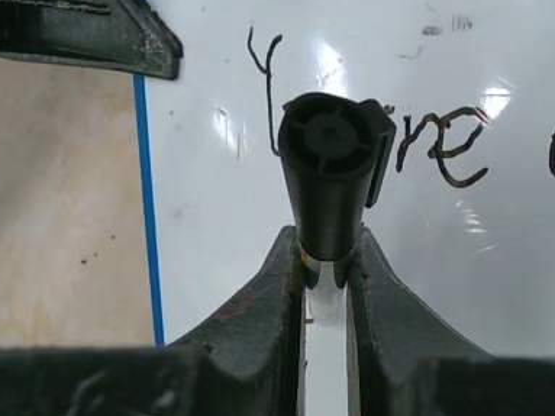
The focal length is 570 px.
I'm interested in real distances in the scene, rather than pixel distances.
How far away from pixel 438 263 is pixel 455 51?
0.231 ft

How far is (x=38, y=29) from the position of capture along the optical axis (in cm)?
24.4

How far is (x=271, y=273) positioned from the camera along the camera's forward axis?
0.115 metres

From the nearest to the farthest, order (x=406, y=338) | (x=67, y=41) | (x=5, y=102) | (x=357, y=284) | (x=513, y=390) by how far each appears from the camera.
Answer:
(x=513, y=390)
(x=406, y=338)
(x=357, y=284)
(x=67, y=41)
(x=5, y=102)

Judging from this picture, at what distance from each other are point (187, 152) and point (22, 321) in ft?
0.717

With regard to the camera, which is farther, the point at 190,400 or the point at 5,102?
the point at 5,102

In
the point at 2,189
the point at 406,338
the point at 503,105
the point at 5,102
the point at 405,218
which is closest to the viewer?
the point at 406,338

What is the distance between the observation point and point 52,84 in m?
0.459

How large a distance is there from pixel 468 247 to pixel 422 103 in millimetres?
49

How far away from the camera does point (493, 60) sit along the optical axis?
6.36 inches

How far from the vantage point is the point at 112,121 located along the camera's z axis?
1.365ft

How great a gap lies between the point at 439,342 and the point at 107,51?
0.200 m

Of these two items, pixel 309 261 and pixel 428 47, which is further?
pixel 428 47

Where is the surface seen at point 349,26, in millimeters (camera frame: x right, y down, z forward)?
(24, -61, 185)

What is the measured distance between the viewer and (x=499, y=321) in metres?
0.182

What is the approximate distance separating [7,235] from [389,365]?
408 mm

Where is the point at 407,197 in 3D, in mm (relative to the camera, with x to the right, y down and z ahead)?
(44, -3, 190)

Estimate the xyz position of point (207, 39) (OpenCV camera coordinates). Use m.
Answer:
(-0.026, -0.065, 0.219)

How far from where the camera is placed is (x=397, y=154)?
0.616ft

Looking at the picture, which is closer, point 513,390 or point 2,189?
point 513,390

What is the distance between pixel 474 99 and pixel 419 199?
39 mm

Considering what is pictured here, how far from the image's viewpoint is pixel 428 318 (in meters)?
0.093

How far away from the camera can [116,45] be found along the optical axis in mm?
234
